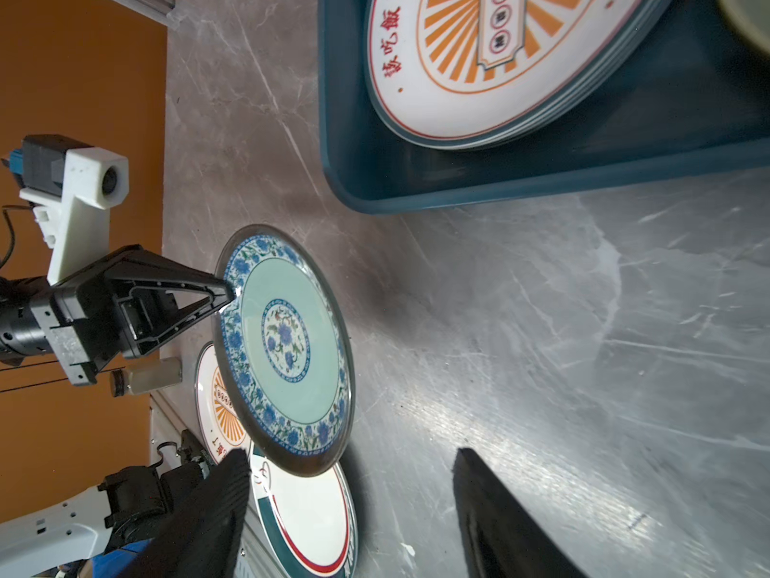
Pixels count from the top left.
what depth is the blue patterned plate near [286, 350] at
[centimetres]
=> Roughly 21.8 cm.
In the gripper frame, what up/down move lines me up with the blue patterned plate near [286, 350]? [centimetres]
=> 5.1 cm down.
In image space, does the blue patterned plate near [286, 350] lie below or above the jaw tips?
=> Above.
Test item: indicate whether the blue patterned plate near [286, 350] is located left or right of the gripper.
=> Left.
